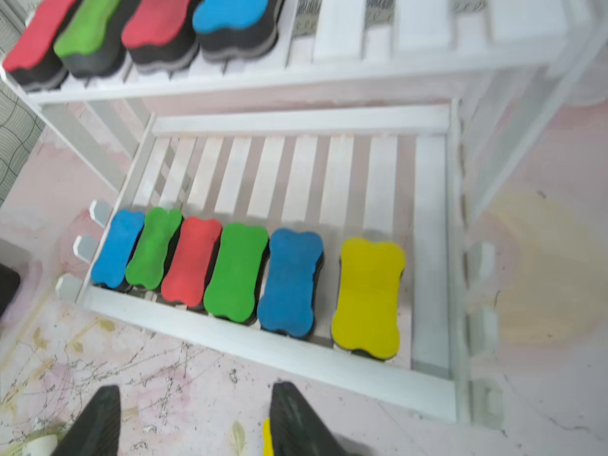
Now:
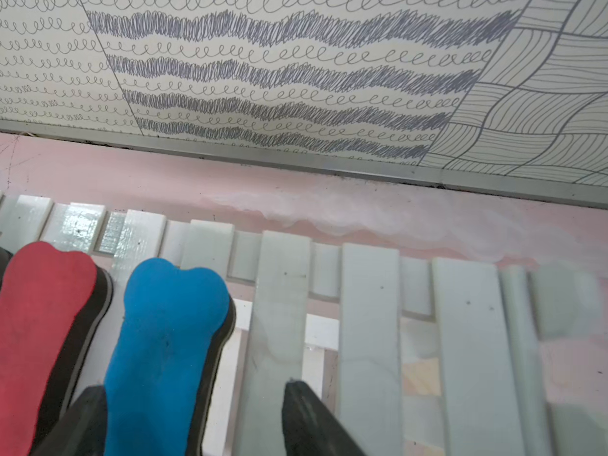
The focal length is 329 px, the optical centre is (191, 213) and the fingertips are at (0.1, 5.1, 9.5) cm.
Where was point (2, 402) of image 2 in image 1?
[160, 13]
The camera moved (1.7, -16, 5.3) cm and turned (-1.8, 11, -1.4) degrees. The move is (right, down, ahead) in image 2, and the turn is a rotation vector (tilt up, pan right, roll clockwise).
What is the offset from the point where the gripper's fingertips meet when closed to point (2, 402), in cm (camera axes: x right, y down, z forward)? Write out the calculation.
In image 1: (160, 13)
Lens distortion: small, but non-square pixels can throw off triangulation
Estimated depth ~ 10.8 cm
Right of the camera ~ -6.2 cm
Down from the camera ~ 5.8 cm
Offset = (right, down, depth) - fingertips = (-6.2, 5.8, 10.8) - (0.1, 5.1, 9.5) = (-6.3, 0.7, 1.3) cm
Between the fingers? no
